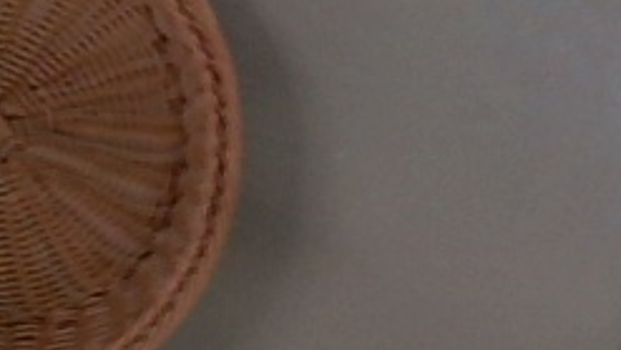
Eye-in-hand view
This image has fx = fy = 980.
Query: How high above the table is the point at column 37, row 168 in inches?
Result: 0.6 inches.
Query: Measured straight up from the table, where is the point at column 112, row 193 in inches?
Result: 0.6 inches.
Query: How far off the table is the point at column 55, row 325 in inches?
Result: 0.9 inches.
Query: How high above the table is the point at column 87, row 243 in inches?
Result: 0.6 inches.
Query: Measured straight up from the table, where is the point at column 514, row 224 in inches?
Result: 0.0 inches.
